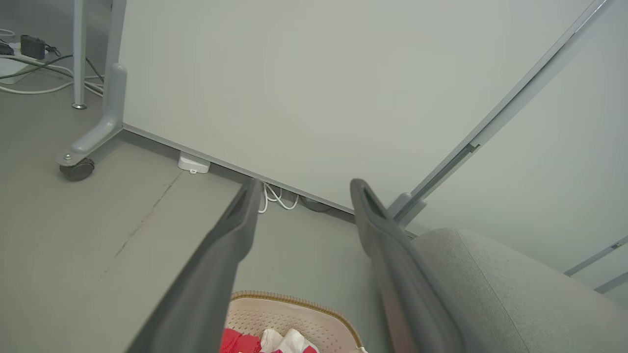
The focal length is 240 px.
Say which is more distant from the camera: the point at (469,251) or the point at (257,324). Of the point at (469,251) and the point at (257,324), the camera is farther from the point at (469,251).
Is the point at (363,271) at a shallower depth than the point at (472,45)? True or false? false
How far apart, point to point, are the point at (469,251) and the point at (500,121) (cm)? Round it. The estimated distance from the point at (500,121) to the point at (469,251) is 43cm.
please estimate depth for the point at (500,121)
Measure in cm. Round it. The scene depth at the point at (500,121) is 71cm.
Seen from the camera, which is farther off, the point at (300,312) or the point at (57,55)? Measured from the camera, the farther of the point at (300,312) and the point at (57,55) is the point at (57,55).
